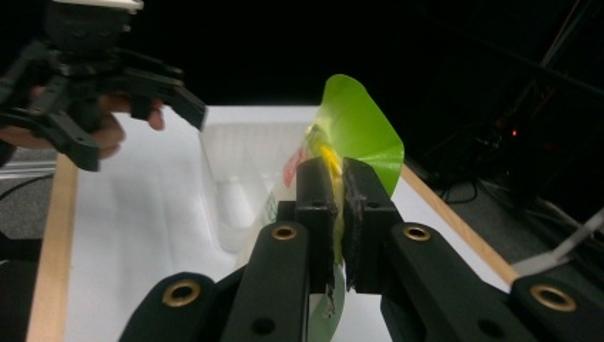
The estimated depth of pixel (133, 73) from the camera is 26.6cm.
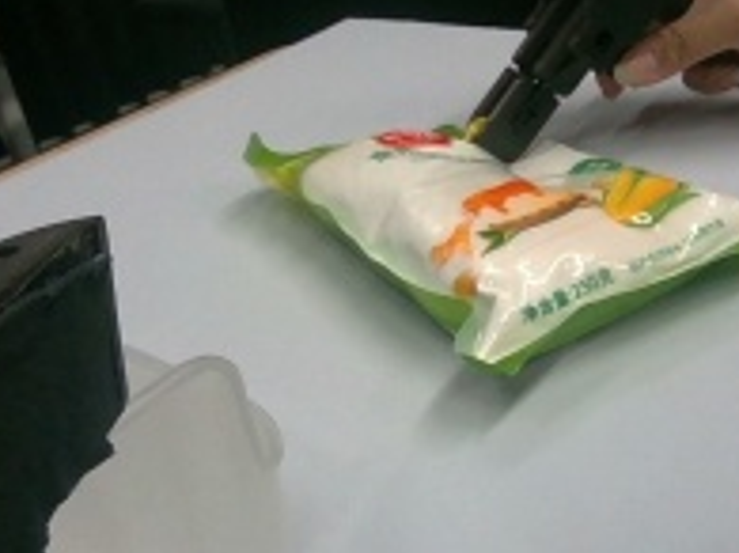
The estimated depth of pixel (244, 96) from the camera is 56.4cm.
